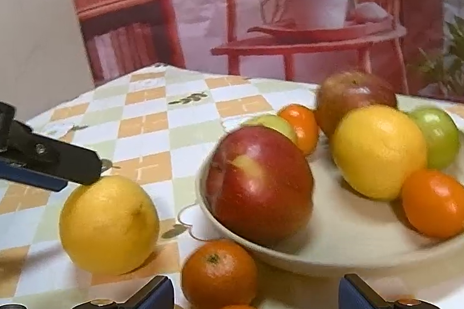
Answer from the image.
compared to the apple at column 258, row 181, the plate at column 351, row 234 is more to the right in this shot.
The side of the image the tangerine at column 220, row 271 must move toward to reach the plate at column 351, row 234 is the right.
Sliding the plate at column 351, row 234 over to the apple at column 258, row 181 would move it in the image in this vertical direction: up.
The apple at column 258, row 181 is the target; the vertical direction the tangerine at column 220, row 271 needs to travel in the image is up.
